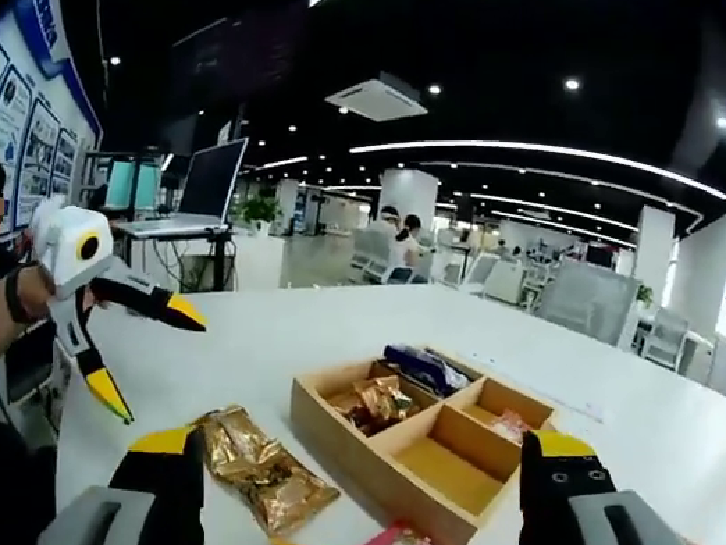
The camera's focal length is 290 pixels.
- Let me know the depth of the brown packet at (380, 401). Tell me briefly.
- Approximately 24.9 centimetres.
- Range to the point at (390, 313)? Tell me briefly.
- Roughly 66.9 centimetres from the viewpoint.
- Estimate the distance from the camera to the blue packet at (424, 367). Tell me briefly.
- Somewhere near 29.1 centimetres.
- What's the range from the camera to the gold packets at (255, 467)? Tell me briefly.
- Depth: 17.2 centimetres.
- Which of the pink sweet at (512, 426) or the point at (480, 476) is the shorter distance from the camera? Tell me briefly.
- the point at (480, 476)
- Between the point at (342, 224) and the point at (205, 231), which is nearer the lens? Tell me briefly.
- The point at (205, 231), it seems.
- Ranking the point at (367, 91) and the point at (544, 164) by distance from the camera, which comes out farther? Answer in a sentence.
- The point at (544, 164), it's more distant.
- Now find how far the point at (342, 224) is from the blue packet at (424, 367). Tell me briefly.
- Looks like 511.9 centimetres.
